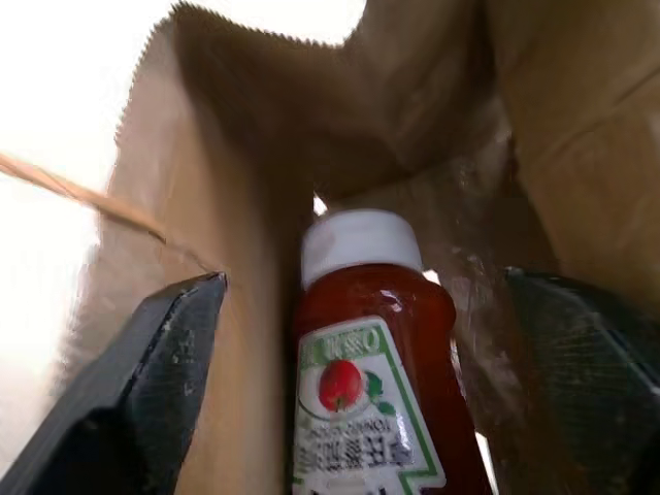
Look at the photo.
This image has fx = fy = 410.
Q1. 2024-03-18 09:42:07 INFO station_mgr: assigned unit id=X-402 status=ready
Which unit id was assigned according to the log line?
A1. The assigned unit id is X-402.

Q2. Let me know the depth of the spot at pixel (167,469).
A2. I'd estimate 2.6 in.

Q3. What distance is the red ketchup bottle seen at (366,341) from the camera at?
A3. 4.1 in, roughly.

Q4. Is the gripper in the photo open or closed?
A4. The gripper is open, with its two dark fingers spread apart.

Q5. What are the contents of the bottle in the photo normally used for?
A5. It holds tomato ketchup, which is normally used as a condiment to flavour food.

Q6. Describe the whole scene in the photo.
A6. The camera looks into a brown paper bag with a jagged top edge. Inside is a red ketchup bottle with a white cap and a green-bordered label showing a tomato. Two dark gripper fingers reach in from the left and right, and the background outside the bag is bright white.

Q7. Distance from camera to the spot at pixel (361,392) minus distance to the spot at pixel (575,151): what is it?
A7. Roughly 0.8 in farther from the camera.

